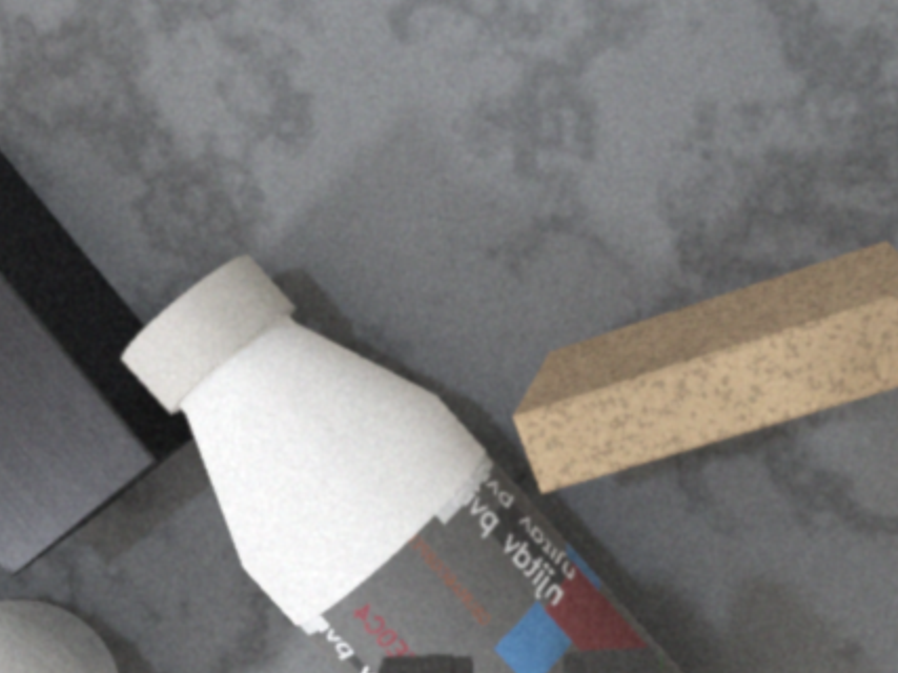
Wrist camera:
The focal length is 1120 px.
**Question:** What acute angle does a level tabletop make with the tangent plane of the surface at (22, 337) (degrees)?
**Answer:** 0

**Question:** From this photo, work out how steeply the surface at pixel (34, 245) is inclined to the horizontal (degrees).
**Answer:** 90

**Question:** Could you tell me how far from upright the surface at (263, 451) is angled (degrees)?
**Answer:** 68

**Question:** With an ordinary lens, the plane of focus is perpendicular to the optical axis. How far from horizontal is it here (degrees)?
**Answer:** 18

